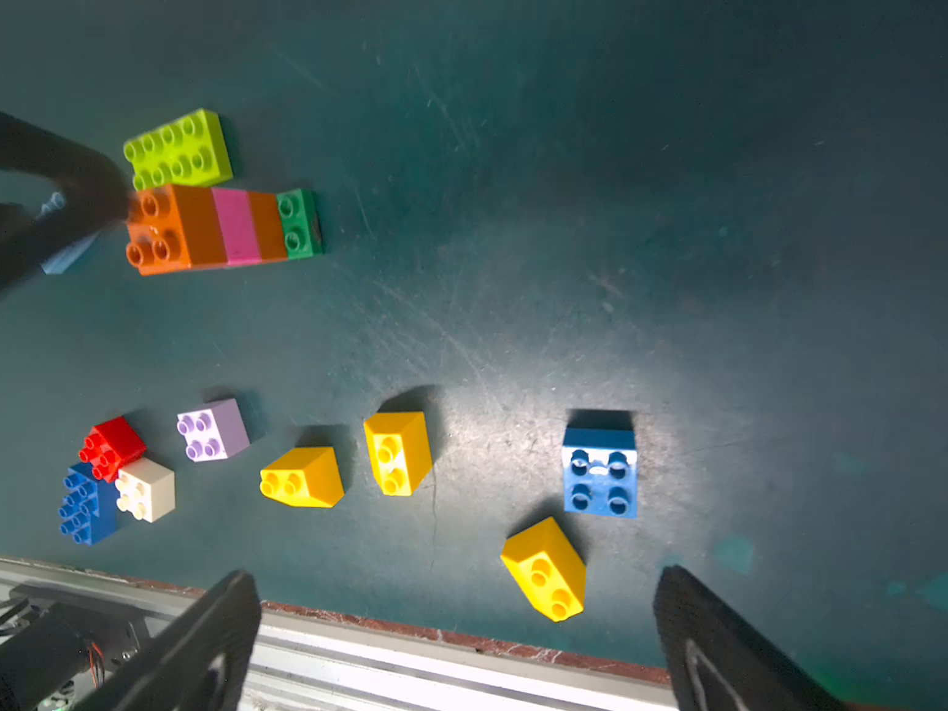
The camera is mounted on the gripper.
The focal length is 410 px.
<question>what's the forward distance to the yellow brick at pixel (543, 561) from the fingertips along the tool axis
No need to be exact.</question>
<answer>74mm</answer>
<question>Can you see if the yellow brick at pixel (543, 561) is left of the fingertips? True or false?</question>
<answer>false</answer>
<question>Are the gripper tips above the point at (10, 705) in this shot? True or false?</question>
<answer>true</answer>
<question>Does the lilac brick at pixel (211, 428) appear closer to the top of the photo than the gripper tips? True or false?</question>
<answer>true</answer>
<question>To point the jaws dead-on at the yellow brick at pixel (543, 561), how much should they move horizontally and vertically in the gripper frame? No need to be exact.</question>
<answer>right 45mm; down 78mm</answer>
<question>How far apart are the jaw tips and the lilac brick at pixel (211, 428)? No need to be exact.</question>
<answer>225mm</answer>
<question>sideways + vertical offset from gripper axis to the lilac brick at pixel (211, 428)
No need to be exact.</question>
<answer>left 151mm; down 64mm</answer>
